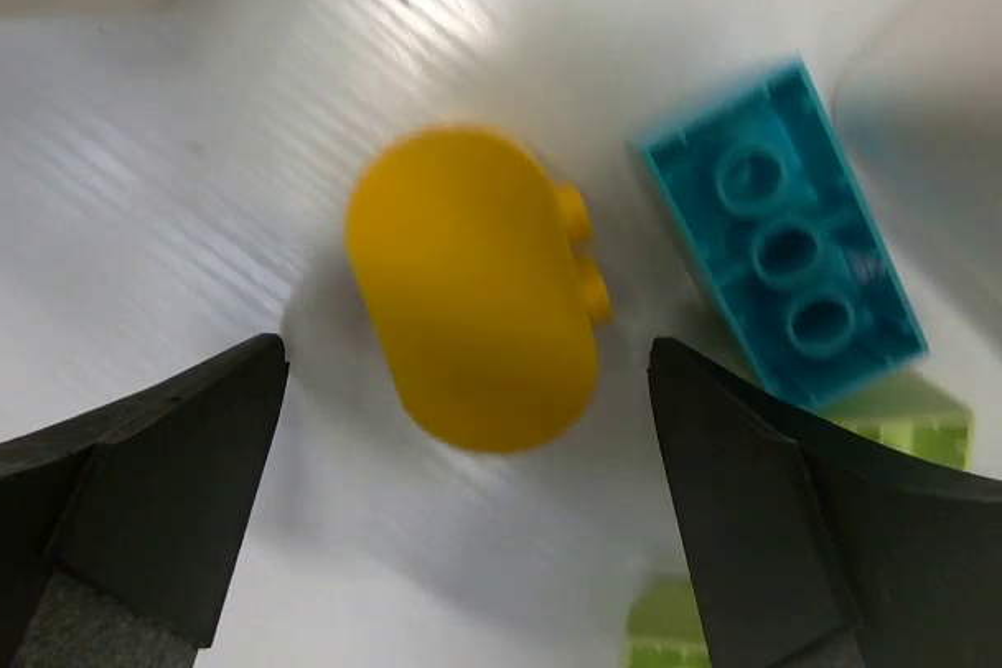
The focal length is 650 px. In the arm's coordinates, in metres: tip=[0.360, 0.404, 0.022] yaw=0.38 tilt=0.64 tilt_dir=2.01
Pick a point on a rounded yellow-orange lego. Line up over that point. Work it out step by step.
Rounded yellow-orange lego: at (472, 309)
Spot straight below the gripper: (463, 350)
Error right in the image ≈ 0.004 m
Error up in the image ≈ 0.019 m
Image right, in the arm's axes = (cos(yaw), sin(yaw)) = (cos(0.38), sin(0.38)) = (0.929, 0.371)
Image up, in the arm's axes = (-sin(yaw), cos(yaw)) = (-0.371, 0.929)
Move = error right × image right + error up × image up = 0.004 × (0.929, 0.371) + 0.019 × (-0.371, 0.929) = (-0.003, 0.019) m
New position = tip + move = (0.360, 0.404) + (-0.003, 0.019) = (0.357, 0.423) m
Distance to move = √((-0.003)² + 0.019²) = 0.019 m
Lined up to begin with (within 0.02 m)? 0.019 < 0.02, so yes
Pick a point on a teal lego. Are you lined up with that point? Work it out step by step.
Teal lego: at (780, 264)
Spot straight below the gripper: (463, 350)
Error right in the image ≈ 0.063 m
Error up in the image ≈ 0.025 m
Image right, in the arm's axes = (cos(yaw), sin(yaw)) = (cos(0.38), sin(0.38)) = (0.929, 0.371)
Image up, in the arm's axes = (-sin(yaw), cos(yaw)) = (-0.371, 0.929)
Move = error right × image right + error up × image up = 0.063 × (0.929, 0.371) + 0.025 × (-0.371, 0.929) = (0.049, 0.047) m
New position = tip + move = (0.360, 0.404) + (0.049, 0.047) = (0.409, 0.451) m
Distance to move = √(0.049² + 0.047²) = 0.068 m
Lined up (within 0.02 m)? 0.068 ≥ 0.02, so no
